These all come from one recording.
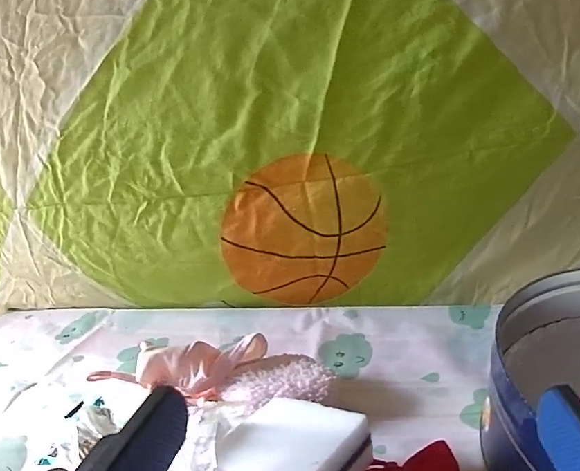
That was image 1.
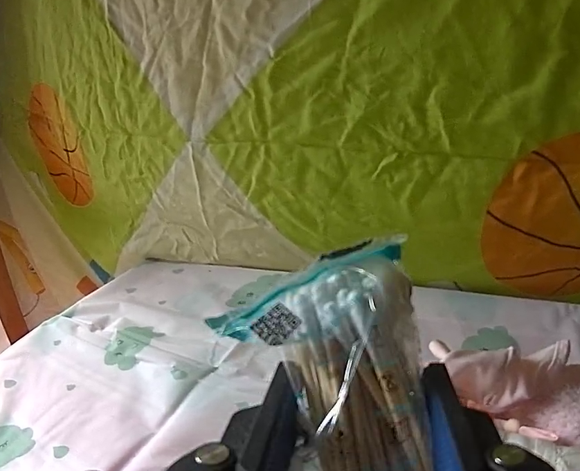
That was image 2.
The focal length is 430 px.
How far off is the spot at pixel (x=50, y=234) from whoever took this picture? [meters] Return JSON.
{"value_m": 0.589}
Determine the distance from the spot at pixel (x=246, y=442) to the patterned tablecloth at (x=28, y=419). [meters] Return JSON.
{"value_m": 0.254}
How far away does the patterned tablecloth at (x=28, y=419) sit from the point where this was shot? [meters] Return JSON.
{"value_m": 0.240}
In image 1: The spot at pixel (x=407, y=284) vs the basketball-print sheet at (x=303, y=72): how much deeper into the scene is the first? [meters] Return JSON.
{"value_m": 0.073}
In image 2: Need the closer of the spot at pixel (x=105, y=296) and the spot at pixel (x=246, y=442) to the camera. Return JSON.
{"value": "spot at pixel (x=246, y=442)"}
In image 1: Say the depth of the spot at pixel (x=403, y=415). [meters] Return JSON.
{"value_m": 0.250}
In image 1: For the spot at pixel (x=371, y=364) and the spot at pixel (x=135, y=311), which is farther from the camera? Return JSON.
{"value": "spot at pixel (x=135, y=311)"}
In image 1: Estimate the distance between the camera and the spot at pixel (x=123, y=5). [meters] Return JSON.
{"value_m": 0.324}
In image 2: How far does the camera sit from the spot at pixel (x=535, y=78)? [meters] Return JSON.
{"value_m": 0.233}
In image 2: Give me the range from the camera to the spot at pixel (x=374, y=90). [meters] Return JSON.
{"value_m": 0.286}
